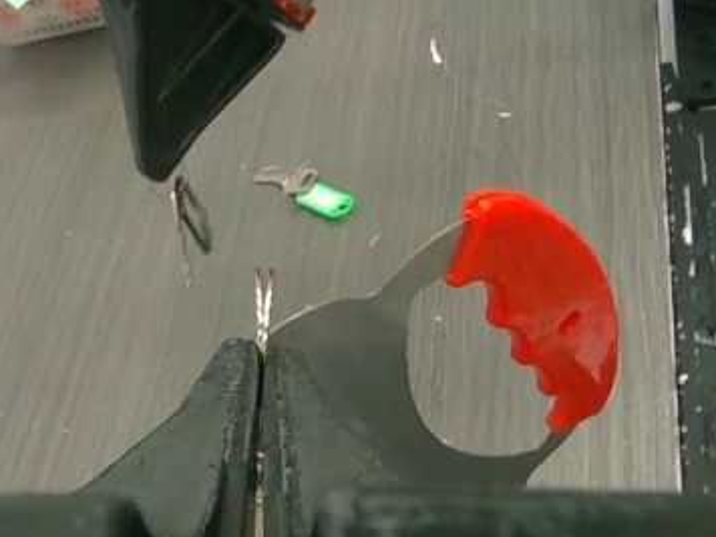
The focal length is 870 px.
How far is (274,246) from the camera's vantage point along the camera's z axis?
59.4cm

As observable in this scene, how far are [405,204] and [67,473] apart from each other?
281mm

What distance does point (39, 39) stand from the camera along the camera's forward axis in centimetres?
82.3

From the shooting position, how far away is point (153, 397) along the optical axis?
1.822 feet

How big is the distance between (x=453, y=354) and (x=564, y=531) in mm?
475

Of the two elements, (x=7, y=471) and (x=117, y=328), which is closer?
(x=7, y=471)

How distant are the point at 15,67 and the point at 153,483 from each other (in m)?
0.84

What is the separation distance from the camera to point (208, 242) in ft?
2.01

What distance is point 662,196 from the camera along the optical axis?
522 millimetres

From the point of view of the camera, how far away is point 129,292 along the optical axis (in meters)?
0.61

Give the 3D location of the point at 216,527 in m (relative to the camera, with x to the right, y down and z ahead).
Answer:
(-0.012, 0.022, 0.072)

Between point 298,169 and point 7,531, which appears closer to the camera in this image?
point 7,531

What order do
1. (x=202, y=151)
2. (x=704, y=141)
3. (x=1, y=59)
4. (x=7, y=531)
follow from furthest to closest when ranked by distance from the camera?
1. (x=1, y=59)
2. (x=202, y=151)
3. (x=704, y=141)
4. (x=7, y=531)

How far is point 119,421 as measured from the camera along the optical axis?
0.55 metres

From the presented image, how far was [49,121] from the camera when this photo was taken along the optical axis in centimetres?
76.1

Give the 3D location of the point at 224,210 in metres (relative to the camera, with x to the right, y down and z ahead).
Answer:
(-0.099, -0.043, 0.629)

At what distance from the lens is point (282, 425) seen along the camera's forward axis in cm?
10.4

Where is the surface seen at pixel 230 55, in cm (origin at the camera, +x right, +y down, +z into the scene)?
(-5.0, -8.3, 33.5)

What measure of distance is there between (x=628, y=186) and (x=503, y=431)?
6.69 inches

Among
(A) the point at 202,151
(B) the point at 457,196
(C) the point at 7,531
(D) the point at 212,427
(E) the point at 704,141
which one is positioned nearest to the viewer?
(C) the point at 7,531

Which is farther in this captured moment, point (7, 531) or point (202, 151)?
point (202, 151)

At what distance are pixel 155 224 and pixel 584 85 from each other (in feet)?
1.04

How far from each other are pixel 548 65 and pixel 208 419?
54.5 cm
